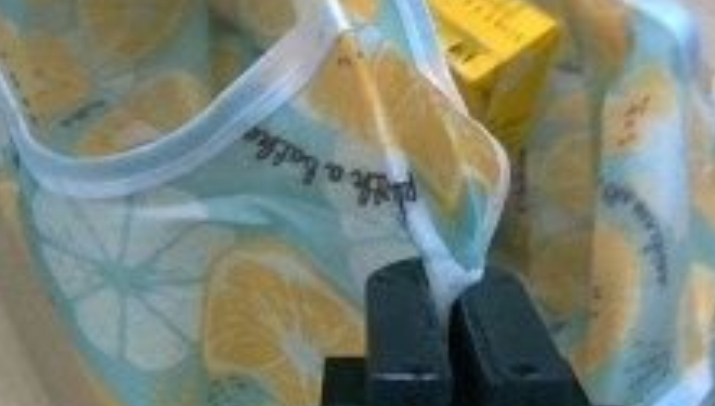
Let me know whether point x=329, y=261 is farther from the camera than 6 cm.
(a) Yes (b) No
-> (a)
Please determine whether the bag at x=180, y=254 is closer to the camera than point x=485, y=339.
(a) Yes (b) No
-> (b)
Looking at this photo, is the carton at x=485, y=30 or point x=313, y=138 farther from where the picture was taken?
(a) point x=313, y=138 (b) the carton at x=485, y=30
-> (b)
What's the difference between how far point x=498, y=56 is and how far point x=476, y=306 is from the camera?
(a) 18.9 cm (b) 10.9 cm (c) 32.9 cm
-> (b)
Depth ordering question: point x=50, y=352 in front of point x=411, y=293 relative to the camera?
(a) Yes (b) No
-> (b)
